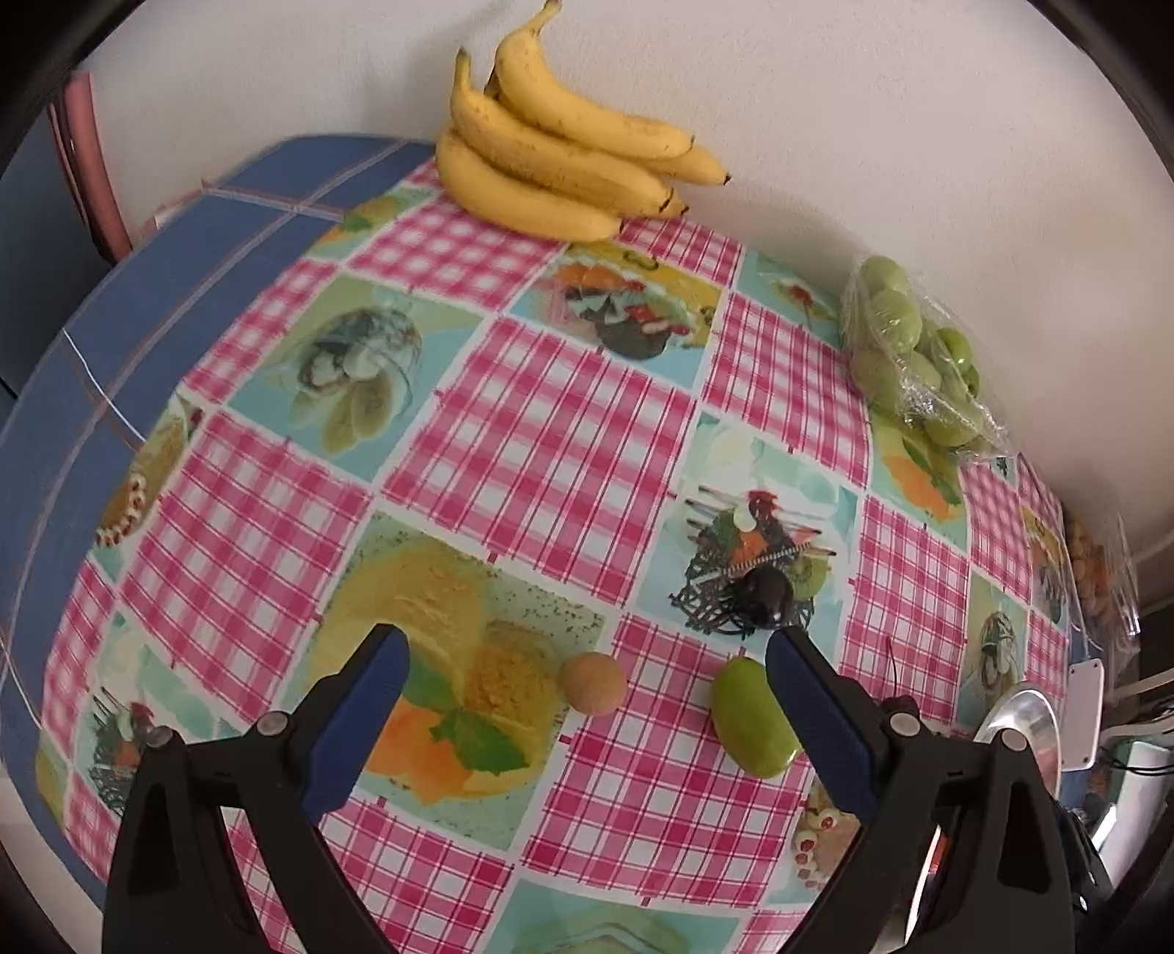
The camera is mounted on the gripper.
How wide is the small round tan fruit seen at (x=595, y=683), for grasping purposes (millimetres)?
Approximately 26 mm.
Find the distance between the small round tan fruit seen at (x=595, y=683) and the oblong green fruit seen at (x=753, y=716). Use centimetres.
My estimate is 6.5 cm.
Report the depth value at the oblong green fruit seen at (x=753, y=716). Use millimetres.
About 157 mm from the camera.
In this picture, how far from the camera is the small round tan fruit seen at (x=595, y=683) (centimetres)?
It's 16.3 cm away.
